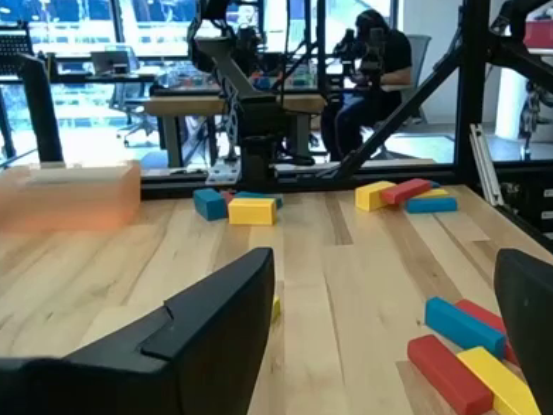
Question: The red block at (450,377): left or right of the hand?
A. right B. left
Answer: A.

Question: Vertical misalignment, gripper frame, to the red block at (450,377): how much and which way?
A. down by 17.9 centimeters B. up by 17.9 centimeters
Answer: A.

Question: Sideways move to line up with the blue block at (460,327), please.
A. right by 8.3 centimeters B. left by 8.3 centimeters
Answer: A.

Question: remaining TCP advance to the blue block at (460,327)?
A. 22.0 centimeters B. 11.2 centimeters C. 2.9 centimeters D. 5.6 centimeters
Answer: A.

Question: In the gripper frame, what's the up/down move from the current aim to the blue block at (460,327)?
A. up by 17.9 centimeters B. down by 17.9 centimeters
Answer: B.

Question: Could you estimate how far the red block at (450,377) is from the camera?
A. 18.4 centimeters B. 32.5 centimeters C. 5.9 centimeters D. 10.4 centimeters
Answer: B.

